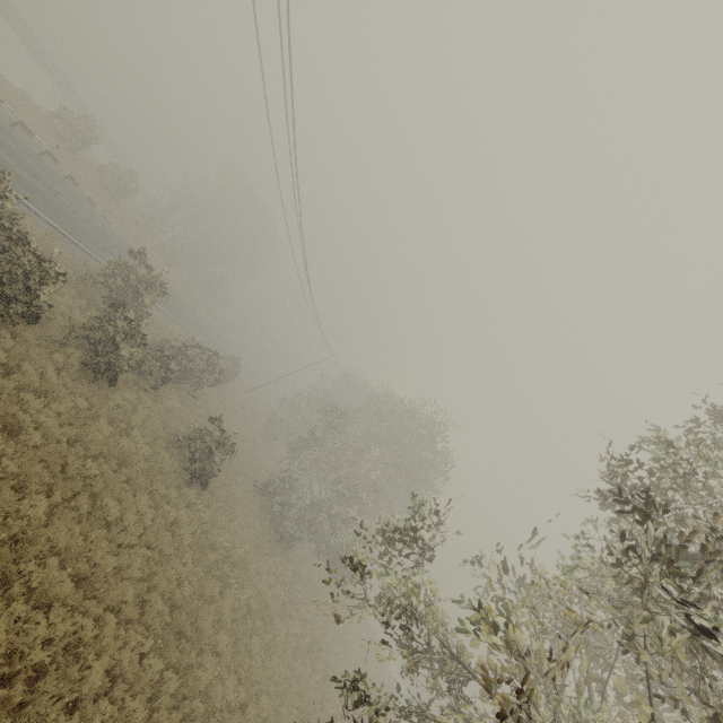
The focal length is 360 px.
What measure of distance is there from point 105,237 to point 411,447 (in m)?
26.4

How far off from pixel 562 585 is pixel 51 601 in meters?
9.87

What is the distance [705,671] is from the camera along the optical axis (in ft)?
9.77

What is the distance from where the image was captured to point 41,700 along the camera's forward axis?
6539mm

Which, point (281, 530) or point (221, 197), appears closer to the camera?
point (281, 530)

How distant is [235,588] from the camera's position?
48.3ft

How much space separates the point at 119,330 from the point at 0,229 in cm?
427

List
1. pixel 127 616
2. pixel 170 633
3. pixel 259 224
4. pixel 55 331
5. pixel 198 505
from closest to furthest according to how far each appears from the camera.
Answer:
1. pixel 127 616
2. pixel 170 633
3. pixel 55 331
4. pixel 198 505
5. pixel 259 224

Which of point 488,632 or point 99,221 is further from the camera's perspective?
point 99,221

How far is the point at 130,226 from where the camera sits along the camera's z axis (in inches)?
1372

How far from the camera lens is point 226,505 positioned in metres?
19.8

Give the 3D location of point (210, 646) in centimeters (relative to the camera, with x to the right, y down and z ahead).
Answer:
(-471, 890, 1128)

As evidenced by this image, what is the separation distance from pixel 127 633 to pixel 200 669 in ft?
10.8

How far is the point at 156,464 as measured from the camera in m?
14.9

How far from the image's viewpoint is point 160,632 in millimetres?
10398

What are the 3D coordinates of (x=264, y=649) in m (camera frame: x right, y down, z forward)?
(-4.08, 12.13, 15.26)

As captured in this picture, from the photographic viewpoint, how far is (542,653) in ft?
14.8

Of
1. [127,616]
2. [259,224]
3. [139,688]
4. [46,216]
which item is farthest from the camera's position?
[259,224]

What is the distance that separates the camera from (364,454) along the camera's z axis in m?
29.0

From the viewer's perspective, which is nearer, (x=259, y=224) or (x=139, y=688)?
(x=139, y=688)

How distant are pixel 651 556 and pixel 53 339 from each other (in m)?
17.4

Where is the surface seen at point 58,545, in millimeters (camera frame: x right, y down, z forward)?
(-7211, 4364, 8594)
